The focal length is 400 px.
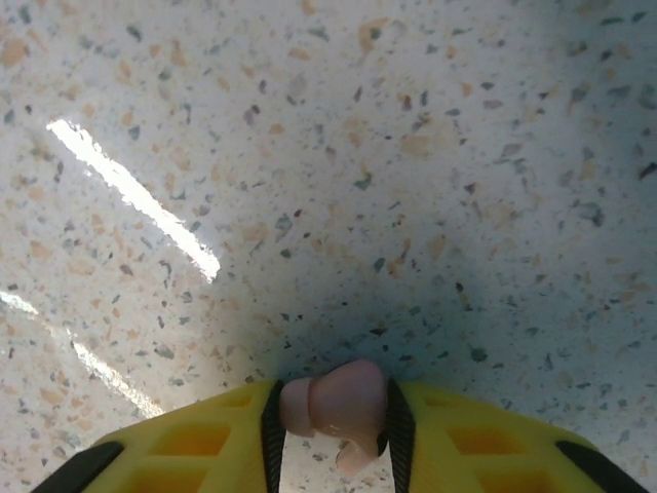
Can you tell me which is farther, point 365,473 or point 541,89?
point 365,473

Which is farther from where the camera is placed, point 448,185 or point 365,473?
point 365,473

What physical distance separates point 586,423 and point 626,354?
0.063ft

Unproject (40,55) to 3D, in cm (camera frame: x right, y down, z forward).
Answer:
(-5.2, -3.5, 7.2)

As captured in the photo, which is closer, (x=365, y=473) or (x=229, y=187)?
(x=229, y=187)

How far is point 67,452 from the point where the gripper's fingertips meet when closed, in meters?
0.07

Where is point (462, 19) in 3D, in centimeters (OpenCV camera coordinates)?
(2.2, -3.9, 6.7)

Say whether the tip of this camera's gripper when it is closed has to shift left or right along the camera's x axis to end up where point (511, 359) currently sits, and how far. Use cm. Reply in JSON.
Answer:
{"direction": "right", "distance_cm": 3.9}

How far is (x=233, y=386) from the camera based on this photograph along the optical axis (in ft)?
0.30

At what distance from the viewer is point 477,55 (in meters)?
0.07

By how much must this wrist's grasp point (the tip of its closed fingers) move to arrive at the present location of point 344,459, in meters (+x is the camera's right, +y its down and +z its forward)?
(0.002, 0.015, 0.001)

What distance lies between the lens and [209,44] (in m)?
0.07

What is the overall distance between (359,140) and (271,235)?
1.00 inches

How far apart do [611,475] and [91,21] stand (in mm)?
107

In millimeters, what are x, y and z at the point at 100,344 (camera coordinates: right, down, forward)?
(-52, 21, 91)

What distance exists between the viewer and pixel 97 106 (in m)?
0.07

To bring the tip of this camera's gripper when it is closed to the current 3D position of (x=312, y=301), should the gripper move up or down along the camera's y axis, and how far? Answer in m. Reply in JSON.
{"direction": "up", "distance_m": 0.024}

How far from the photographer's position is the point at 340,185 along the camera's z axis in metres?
0.08

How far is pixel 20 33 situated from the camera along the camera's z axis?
0.07m

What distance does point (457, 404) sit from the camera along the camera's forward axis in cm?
7.5

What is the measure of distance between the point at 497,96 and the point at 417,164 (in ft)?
0.06

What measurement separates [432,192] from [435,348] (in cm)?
3.4

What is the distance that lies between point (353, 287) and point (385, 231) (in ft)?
0.04

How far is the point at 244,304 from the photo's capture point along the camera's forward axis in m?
0.09

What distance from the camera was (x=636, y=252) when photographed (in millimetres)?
79
